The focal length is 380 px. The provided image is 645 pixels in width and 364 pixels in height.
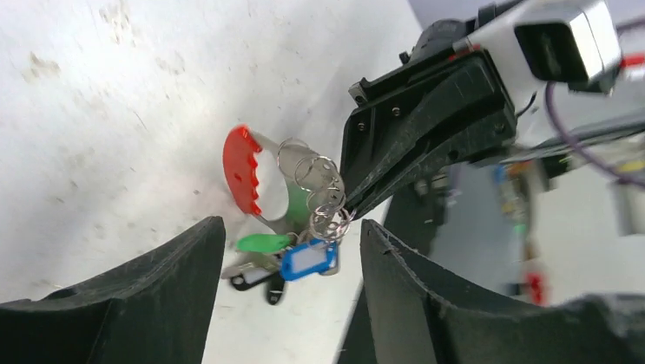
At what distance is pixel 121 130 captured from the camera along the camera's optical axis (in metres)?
0.247

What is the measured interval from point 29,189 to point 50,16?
0.109m

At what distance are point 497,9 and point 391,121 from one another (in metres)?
0.129

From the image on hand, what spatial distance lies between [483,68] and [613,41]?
62 millimetres

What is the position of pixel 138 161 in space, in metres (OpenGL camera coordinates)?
(-0.127, 0.014, -0.253)

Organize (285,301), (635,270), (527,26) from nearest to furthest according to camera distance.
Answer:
(527,26), (285,301), (635,270)

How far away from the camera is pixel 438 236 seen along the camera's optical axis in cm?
61.6

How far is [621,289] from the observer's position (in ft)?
7.613

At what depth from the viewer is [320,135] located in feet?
1.376

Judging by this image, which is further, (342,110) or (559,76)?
(342,110)

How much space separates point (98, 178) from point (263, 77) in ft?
0.609

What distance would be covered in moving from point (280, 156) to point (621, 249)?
2939 millimetres

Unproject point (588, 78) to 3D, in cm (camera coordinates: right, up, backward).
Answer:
(14.3, 5.6, -20.7)

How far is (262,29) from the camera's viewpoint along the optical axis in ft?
1.221

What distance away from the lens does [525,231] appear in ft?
3.564

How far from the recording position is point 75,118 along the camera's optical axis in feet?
0.740

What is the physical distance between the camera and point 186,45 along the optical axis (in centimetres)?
29.9

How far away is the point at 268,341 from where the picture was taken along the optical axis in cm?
31.7

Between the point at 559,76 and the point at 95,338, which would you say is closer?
the point at 95,338

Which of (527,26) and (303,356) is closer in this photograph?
(527,26)

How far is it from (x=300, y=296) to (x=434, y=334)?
305 millimetres

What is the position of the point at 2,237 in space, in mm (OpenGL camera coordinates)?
(-170, -30, -189)

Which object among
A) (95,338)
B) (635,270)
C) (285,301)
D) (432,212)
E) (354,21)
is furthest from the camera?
(635,270)
